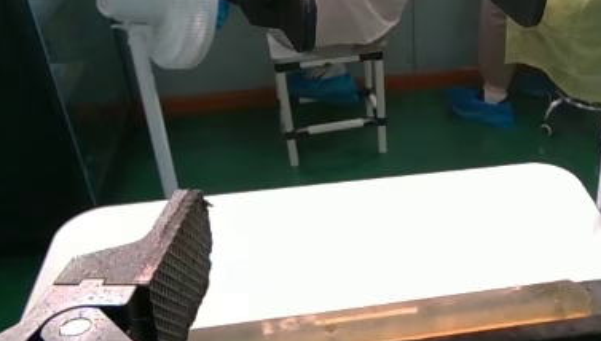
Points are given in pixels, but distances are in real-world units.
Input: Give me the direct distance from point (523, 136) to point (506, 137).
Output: 0.07 m.
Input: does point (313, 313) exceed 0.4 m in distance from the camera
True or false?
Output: True.
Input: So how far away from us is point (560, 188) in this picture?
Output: 0.77 m.
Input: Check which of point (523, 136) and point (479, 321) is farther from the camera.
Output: Point (523, 136).
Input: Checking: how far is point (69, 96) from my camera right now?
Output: 2.04 m.
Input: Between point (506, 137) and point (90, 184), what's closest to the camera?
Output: Point (90, 184).
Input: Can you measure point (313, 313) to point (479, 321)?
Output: 0.14 m.
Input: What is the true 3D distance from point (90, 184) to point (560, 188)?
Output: 1.53 m.
